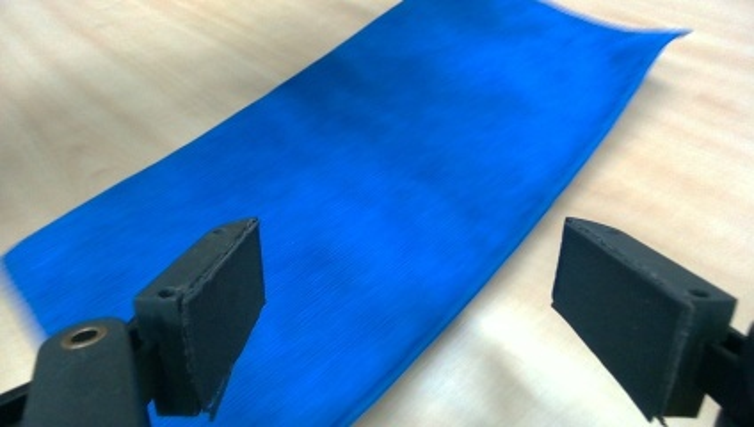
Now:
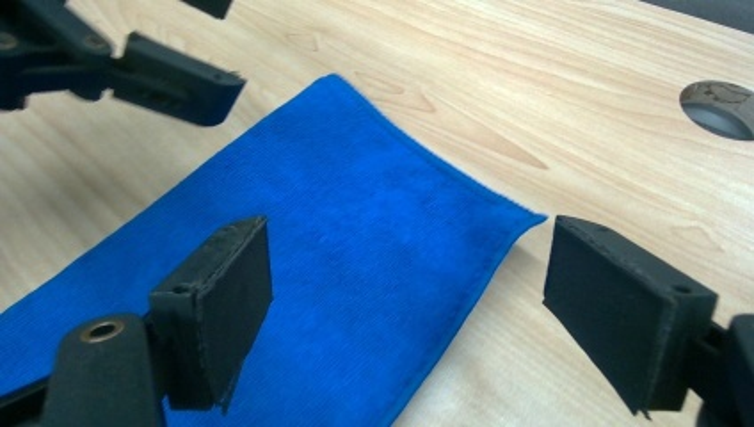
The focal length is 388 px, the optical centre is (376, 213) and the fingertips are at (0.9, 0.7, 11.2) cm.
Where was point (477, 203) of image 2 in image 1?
[603, 40]
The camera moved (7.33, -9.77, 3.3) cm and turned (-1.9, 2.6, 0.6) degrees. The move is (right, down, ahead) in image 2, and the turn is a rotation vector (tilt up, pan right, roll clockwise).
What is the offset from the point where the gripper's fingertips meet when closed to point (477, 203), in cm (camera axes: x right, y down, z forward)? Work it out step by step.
Same point in image 1: (603, 40)
Lens distortion: small
Without the rotation = (603, 40) rotated by (1.9, -2.6, -0.6) degrees = (581, 27)
Parallax in y = 27 - 203 = -176 px
Pixels from centre = 27 - 213 = -186 px
Depth = (focal length * move down - pixels from centre * move ahead) / parallax = (388 * (-9.77) - (-186) * 3.3) / (-176) = (-3790.76 - (-613.8)) / (-176) = -3176.96 / (-176) = 18.1 cm
Right of the camera = (x - centre x) * depth / focal length = (477 - 376) * 18.1 / 388 = 4.7 cm
Down from the camera = (y - centre y) * depth / focal length = (203 - 213) * 18.1 / 388 = -0.5 cm
Offset = (right, down, depth) - fingertips = (4.7, -0.5, 18.1) - (0.9, 0.7, 11.2) = (3.8, -1.2, 6.9) cm
Between the fingers? no
